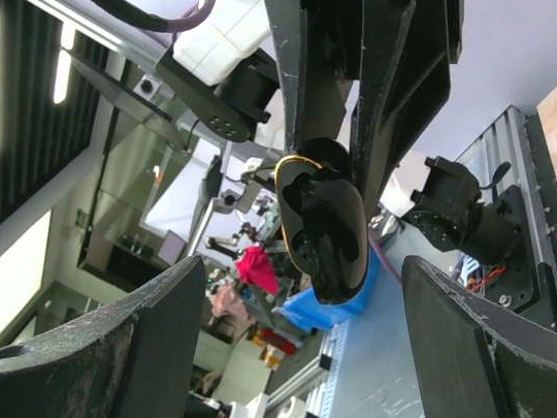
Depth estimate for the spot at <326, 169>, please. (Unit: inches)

6.0 inches

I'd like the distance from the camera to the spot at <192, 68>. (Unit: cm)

44.3 centimeters

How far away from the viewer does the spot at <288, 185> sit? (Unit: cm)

16.0 centimeters

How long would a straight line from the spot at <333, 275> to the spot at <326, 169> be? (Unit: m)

0.036 meters

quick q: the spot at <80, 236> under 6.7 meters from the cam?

yep

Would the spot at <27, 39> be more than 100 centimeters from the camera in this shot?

yep

